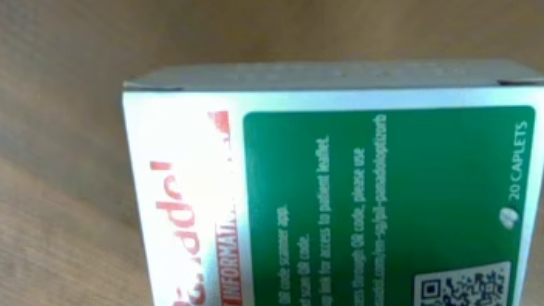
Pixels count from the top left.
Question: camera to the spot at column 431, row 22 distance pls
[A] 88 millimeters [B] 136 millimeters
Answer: B

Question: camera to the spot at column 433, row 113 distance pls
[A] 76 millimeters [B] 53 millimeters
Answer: B

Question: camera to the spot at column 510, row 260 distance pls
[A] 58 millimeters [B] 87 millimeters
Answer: A

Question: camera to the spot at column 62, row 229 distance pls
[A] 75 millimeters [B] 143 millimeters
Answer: B

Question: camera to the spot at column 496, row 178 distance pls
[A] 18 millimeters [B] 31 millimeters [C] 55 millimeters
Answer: C

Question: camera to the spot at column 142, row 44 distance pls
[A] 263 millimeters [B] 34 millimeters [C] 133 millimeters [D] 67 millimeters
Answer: C

